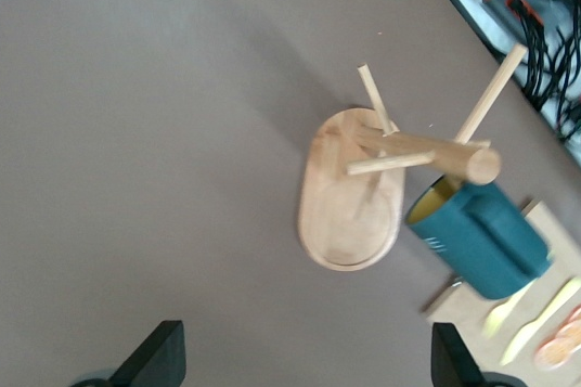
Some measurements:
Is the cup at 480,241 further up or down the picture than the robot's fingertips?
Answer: The cup at 480,241 is further up in the picture.
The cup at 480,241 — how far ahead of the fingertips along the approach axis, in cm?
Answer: 15.7 centimeters.
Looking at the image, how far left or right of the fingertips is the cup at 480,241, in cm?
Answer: Should be 12.2 centimeters right.
